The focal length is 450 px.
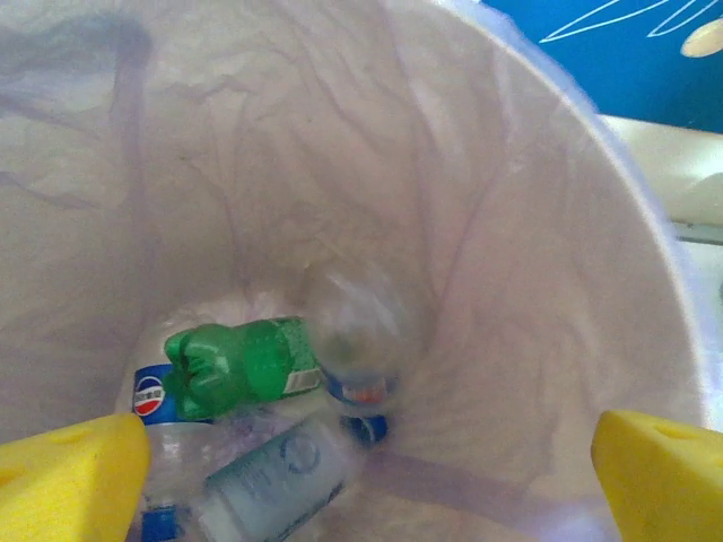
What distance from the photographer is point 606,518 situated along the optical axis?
13.2cm

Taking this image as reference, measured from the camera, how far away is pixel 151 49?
172mm

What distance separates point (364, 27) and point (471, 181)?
0.08m

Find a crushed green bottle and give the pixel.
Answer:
(238,366)

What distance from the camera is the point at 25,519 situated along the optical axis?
0.207 ft

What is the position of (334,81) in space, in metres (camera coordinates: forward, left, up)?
(0.198, 0.012, 0.085)

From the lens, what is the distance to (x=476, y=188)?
0.19 meters

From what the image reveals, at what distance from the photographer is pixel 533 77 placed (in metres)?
0.15

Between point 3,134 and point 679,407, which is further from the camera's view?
point 3,134

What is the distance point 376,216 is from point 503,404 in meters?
0.12

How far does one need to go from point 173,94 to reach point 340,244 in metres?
0.14

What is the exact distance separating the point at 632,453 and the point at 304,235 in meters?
0.24

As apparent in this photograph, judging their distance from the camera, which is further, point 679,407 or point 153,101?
point 153,101

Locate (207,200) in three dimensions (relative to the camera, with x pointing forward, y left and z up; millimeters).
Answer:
(261, 91, 41)

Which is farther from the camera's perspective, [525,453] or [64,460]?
[525,453]

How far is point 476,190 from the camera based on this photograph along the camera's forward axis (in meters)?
0.20

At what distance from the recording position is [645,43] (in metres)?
0.35

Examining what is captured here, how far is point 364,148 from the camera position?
0.23 m
